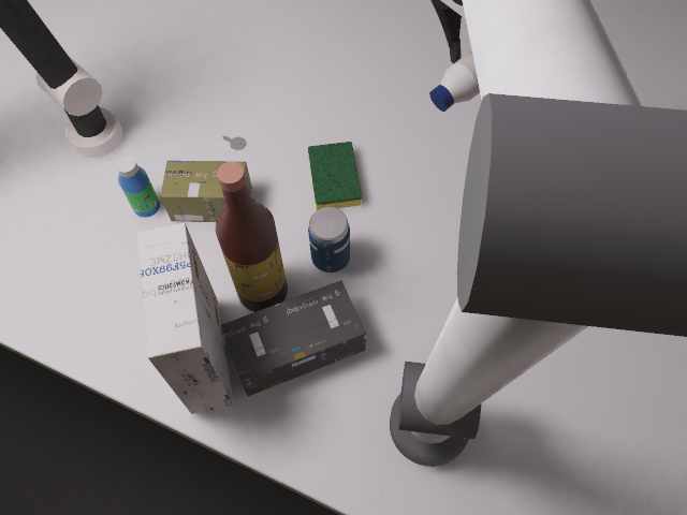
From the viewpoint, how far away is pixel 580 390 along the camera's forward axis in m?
0.931

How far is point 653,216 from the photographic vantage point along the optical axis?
209 mm

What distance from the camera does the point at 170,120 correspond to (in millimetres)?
1177

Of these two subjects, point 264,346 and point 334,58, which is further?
point 334,58

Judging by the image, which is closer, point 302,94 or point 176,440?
point 302,94

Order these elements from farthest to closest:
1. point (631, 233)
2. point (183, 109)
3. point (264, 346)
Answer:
1. point (183, 109)
2. point (264, 346)
3. point (631, 233)

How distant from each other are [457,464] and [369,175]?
0.483m

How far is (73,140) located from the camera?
1.114 metres

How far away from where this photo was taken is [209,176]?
1029 millimetres

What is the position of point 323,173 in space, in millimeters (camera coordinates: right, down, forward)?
(-32, -137, 1086)

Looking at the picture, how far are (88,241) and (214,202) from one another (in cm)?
21.9

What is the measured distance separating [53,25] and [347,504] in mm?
1053

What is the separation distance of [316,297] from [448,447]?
0.267 m

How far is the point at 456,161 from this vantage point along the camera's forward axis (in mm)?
1125

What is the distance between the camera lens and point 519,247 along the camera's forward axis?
0.709ft

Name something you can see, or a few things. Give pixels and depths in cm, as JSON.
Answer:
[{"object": "bottle", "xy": [136, 187], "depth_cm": 101.0}, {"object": "box", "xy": [194, 190], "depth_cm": 101.7}, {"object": "jar", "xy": [330, 239], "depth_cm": 93.8}, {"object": "sponge", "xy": [334, 175], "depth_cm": 108.4}]

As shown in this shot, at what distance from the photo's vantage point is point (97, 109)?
3.576 ft

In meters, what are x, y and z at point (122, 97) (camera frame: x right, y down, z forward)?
(-0.399, -0.290, 1.205)
